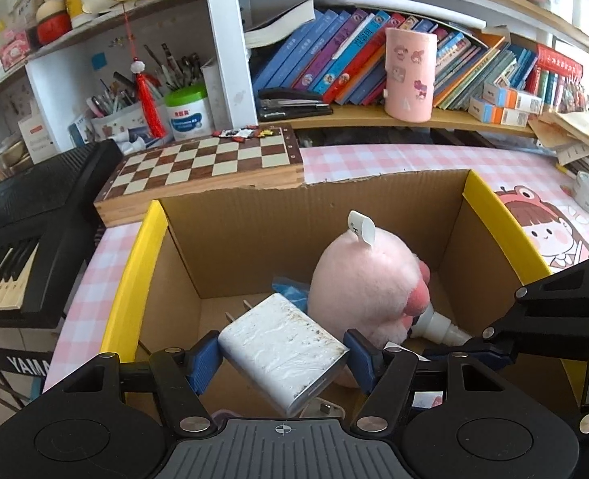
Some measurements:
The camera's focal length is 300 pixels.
The spot at pixel (528, 209) sits deeper in the scene than the spot at pixel (140, 238), by 7.2 inches.
The camera sees the spot at pixel (504, 332) at a depth of 4.3 inches.
The spot at pixel (398, 405) lies at roughly 2.5 inches from the camera.
